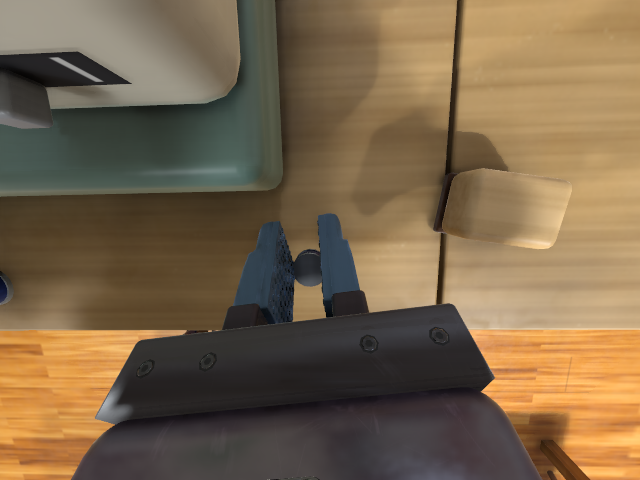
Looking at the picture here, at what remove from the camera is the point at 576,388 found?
3.673ft

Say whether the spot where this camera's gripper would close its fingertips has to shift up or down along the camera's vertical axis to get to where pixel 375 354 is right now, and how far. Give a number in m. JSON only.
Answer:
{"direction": "down", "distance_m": 0.026}

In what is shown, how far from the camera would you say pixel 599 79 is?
0.516 feet

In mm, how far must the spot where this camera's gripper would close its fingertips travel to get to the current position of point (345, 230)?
58

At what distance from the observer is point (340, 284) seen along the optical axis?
82mm

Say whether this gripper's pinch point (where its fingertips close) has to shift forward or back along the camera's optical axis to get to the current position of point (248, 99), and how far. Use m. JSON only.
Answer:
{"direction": "back", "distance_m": 0.026}

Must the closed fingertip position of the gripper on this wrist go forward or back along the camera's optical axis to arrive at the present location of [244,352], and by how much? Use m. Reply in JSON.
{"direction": "back", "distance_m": 0.069}

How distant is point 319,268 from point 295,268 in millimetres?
14

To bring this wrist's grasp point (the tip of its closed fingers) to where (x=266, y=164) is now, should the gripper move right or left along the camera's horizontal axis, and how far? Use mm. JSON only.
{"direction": "left", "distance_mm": 20}

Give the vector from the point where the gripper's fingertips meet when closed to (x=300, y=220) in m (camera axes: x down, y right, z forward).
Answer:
(-0.018, -0.007, 0.049)

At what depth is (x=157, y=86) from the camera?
2.96 inches

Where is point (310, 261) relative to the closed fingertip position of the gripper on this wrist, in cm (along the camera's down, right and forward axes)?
(1.0, 0.3, 0.3)

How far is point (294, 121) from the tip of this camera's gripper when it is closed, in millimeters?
98

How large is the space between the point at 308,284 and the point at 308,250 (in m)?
0.021

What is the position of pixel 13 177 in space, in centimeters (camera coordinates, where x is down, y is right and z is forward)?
(-3.1, -15.1, 11.3)

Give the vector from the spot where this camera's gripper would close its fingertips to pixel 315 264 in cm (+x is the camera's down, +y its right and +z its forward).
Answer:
(1.2, 0.6, 0.3)

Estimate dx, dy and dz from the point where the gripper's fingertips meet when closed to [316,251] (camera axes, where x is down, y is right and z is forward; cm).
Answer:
(0.5, 0.6, 1.3)

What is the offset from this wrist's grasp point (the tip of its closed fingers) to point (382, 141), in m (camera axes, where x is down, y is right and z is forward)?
(-0.075, 0.055, 0.038)

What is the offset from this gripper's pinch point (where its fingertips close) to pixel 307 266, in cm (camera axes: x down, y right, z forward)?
(1.3, 0.1, 0.3)
